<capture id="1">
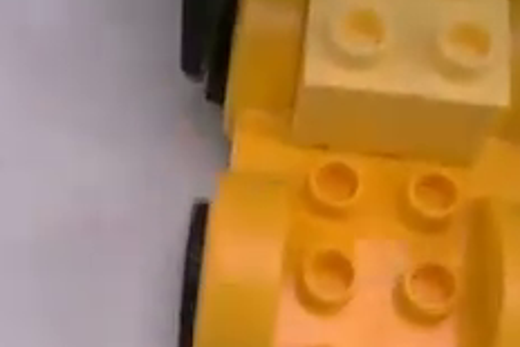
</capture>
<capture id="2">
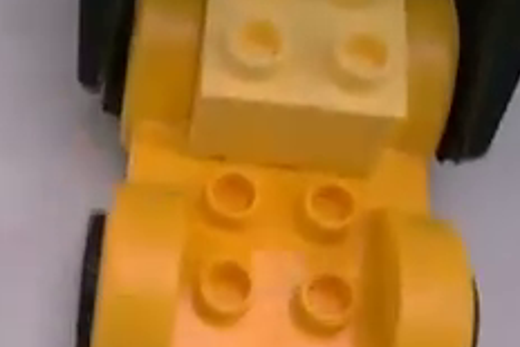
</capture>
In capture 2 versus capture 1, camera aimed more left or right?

Right.

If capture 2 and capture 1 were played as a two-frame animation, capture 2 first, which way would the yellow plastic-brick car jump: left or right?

Right.

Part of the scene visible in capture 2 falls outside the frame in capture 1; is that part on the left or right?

Right.

